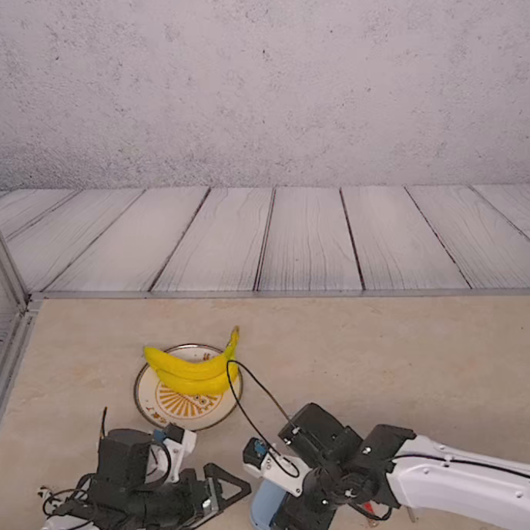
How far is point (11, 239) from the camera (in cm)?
117.2
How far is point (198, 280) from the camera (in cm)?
124.7
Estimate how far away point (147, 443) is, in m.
0.726
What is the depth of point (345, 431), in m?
0.689
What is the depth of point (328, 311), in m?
1.220
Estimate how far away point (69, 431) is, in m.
1.029
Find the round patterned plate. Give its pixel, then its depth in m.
(163, 403), 1.055 m
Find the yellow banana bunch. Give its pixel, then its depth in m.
(209, 377), 1.041 m
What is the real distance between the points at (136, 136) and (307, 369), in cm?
51.9
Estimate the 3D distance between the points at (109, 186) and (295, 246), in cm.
37.6
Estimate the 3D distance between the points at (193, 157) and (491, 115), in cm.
51.3
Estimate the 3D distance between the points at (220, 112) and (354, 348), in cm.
50.5
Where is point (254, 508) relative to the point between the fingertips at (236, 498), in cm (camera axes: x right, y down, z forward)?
2.7, 1.2, -0.5
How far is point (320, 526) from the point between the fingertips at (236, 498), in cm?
14.8
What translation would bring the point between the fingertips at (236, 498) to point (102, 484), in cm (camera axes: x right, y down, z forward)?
-15.5, -5.7, -14.6
